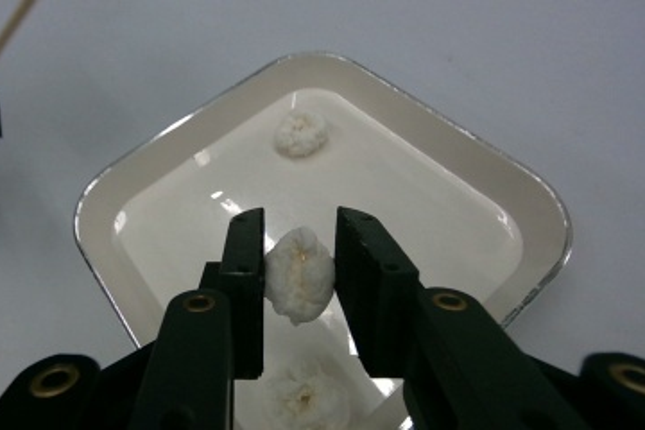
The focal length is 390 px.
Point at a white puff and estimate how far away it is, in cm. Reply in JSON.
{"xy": [298, 276], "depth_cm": 9.4}
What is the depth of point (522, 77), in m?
0.194
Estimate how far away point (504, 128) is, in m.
0.179
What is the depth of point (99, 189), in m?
0.172
